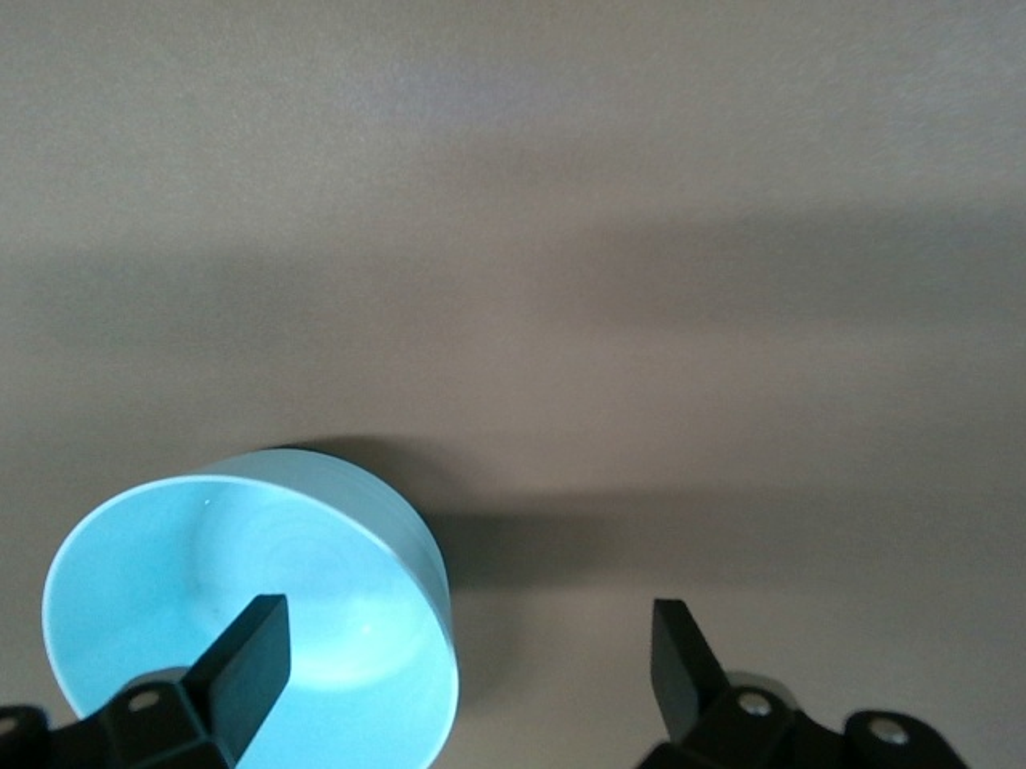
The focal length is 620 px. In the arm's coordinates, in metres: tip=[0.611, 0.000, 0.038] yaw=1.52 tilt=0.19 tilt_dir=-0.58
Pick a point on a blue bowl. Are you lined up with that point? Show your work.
Blue bowl: pixel (329, 593)
Spot straight below the gripper: (495, 533)
Offset right in the image ≈ -0.058 m
Offset up in the image ≈ -0.023 m
Image right, in the arm's axes = (cos(yaw), sin(yaw)) = (cos(1.52), sin(1.52)) = (0.051, 0.999)
Image up, in the arm's axes = (-sin(yaw), cos(yaw)) = (-0.999, 0.051)
Move = offset right · image right + offset up · image up = -0.058 · (0.051, 0.999) + (-0.023) · (-0.999, 0.051) = (0.020, -0.059) m
Goal = tip + move = (0.611, 0.000) + (0.020, -0.059) = (0.631, -0.059) m
Distance to move = √(0.020² + (-0.059)²) = 0.062 m
Lined up (within 0.02 m)? 0.062 ≥ 0.02, so no
